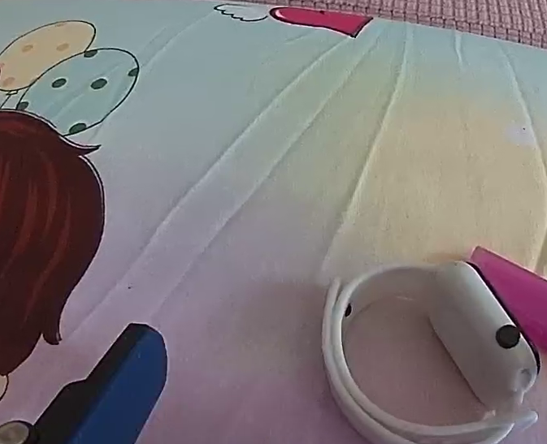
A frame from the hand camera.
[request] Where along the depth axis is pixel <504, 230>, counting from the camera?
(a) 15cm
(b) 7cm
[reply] a
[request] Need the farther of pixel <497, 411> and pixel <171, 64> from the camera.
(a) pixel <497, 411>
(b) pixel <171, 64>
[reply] b
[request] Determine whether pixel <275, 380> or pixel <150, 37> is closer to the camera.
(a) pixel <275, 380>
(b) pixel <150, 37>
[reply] a
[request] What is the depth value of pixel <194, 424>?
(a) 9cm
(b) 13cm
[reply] b
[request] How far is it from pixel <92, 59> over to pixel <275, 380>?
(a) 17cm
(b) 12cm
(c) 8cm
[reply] a
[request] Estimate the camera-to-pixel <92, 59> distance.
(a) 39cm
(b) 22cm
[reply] b
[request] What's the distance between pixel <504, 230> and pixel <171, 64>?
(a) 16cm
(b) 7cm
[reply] a
